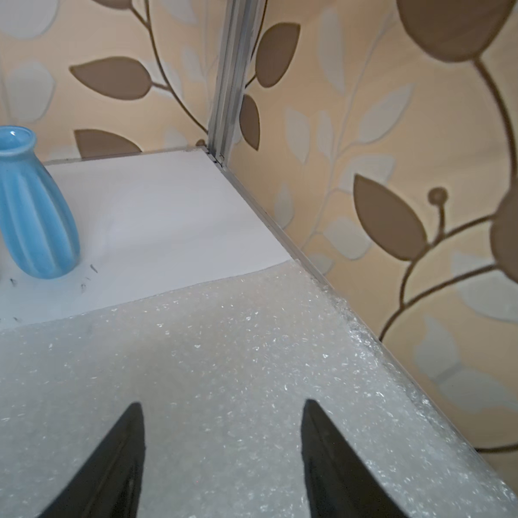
Could you work out the full three-part move from my fingertips to the small blue vase, in mm?
Left by 160 mm, up by 10 mm, forward by 172 mm
